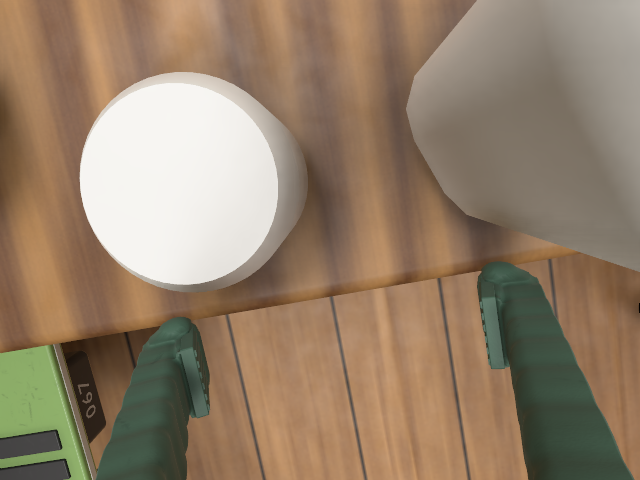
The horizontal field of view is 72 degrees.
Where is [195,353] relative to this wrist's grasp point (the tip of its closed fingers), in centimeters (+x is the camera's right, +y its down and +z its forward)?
(-6.4, 0.4, -3.7)

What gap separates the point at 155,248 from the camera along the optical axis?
6.75 inches

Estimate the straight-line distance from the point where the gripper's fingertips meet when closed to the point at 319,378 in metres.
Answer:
0.92

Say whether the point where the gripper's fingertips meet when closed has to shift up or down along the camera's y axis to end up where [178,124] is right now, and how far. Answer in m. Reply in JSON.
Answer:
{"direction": "up", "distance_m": 0.088}

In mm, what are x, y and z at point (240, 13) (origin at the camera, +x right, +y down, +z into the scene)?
(-43, -122, 237)

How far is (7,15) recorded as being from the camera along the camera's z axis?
0.793ft

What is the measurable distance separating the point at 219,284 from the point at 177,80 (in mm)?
80

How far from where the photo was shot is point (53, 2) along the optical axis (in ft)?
0.79

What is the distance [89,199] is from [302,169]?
0.09 m

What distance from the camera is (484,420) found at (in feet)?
3.61

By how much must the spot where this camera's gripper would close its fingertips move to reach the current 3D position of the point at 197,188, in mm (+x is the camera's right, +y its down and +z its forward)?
(-57, -65, -62)

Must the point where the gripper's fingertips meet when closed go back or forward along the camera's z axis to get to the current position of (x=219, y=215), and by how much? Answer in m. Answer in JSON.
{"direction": "back", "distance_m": 0.060}

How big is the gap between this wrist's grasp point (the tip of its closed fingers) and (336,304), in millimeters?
846

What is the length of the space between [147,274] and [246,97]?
0.259 feet

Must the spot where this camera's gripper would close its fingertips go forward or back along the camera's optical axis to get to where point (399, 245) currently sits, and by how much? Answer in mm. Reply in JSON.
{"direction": "forward", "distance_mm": 25}

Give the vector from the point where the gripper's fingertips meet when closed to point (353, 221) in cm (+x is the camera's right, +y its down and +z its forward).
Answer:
(0.9, -5.6, 2.3)

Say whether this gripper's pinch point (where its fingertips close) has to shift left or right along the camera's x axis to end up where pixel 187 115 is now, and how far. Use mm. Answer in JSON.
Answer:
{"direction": "left", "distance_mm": 59}

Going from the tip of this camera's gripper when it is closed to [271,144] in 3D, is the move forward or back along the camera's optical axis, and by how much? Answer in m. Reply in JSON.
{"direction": "back", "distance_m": 0.064}

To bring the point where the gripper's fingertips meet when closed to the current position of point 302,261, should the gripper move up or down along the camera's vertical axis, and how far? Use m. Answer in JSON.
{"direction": "up", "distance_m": 0.032}

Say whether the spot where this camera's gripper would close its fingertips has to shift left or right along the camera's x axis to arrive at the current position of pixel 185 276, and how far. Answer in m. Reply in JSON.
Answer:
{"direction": "left", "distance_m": 0.063}
